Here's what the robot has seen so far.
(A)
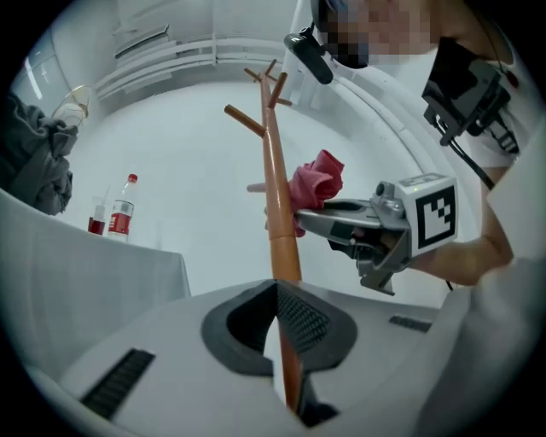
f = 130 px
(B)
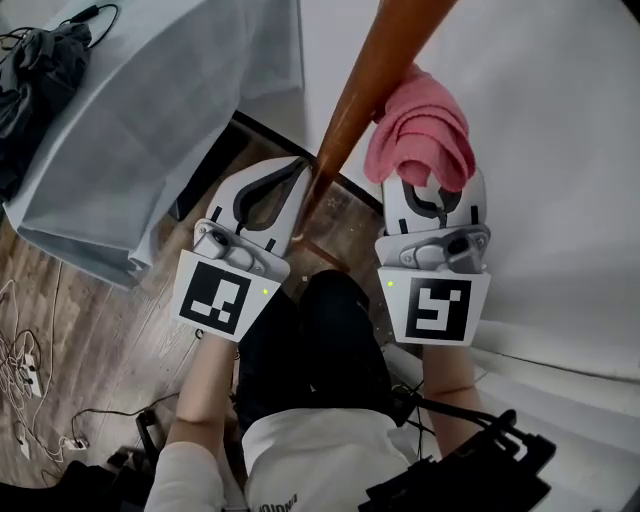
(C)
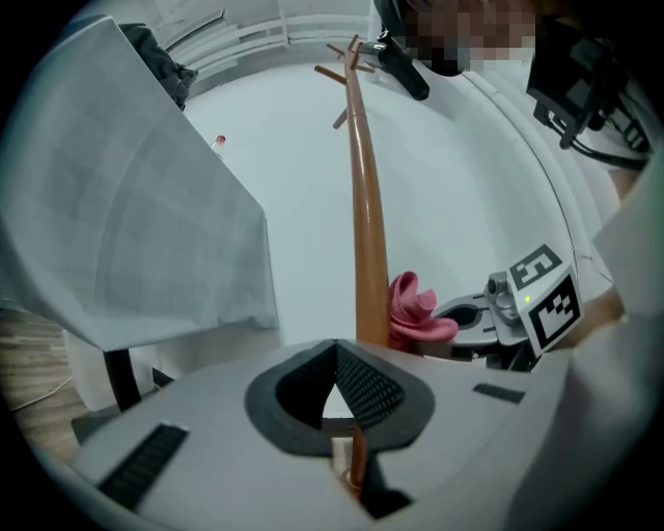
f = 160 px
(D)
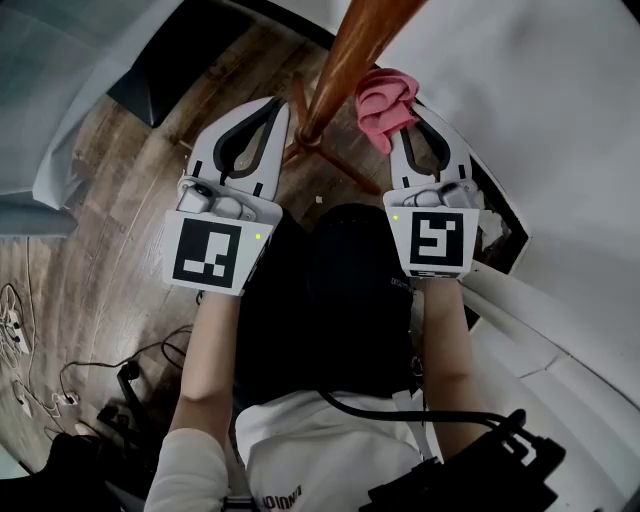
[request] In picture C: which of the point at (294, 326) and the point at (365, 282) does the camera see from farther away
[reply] the point at (294, 326)
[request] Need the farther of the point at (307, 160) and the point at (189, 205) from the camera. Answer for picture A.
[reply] the point at (307, 160)
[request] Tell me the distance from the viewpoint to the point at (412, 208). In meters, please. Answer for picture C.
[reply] 0.455 m
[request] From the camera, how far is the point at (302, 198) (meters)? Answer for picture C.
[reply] 0.474 m
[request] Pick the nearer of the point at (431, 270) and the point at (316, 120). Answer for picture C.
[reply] the point at (431, 270)
